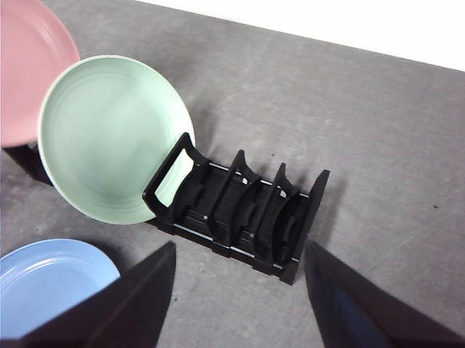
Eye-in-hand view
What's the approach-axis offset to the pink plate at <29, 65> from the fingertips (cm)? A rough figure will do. 33 cm
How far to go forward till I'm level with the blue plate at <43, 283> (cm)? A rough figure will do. 21 cm
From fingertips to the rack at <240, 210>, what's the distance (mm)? 297 mm
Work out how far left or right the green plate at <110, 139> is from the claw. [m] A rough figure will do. left by 0.16 m
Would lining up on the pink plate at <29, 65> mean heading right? nope
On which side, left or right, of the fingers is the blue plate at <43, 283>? left
